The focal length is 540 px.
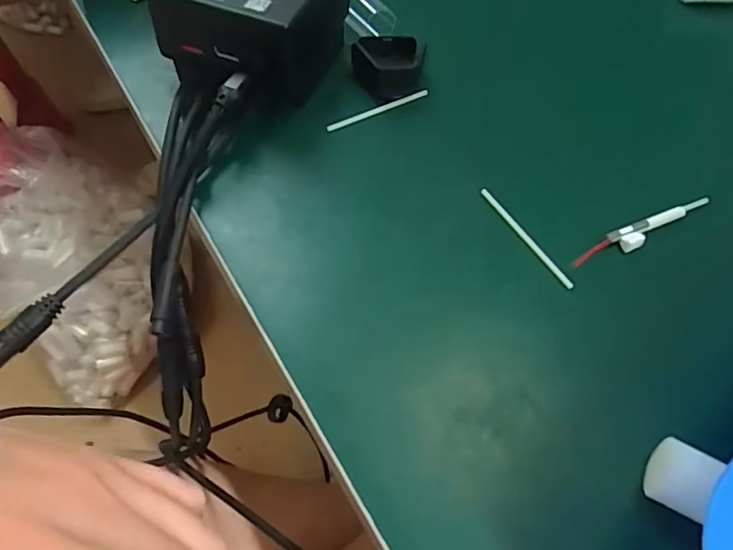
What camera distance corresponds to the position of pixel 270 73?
26.4 centimetres

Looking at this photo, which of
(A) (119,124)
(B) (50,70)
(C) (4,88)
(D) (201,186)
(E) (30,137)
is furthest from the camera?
(B) (50,70)

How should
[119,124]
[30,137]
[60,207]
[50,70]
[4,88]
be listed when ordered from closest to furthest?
[30,137], [60,207], [4,88], [119,124], [50,70]

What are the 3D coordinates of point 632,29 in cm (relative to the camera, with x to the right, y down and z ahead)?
(21.0, -19.4, 42.5)

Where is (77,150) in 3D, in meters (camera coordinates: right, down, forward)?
(-0.509, -0.220, 0.945)

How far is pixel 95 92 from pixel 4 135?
0.604m

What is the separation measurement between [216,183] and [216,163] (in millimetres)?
11

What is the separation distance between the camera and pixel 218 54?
25.9cm

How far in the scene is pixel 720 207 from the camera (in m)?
0.254

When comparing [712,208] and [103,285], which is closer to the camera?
[712,208]

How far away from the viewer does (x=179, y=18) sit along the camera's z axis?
0.826 ft

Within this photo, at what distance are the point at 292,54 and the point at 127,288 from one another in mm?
704

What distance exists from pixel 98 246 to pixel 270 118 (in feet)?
2.397

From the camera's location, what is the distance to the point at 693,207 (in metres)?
0.252

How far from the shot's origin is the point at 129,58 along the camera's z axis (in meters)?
0.367

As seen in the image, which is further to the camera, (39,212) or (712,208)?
(39,212)

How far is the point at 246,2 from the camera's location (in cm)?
23.8

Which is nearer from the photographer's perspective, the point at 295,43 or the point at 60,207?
the point at 295,43

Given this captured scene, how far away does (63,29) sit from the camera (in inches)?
52.54

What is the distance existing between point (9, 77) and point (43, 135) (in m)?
0.371

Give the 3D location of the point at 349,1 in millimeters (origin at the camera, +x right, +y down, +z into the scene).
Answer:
(-10, -154, 303)

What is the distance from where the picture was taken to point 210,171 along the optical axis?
0.822 ft

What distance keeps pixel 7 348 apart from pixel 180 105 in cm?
13.8
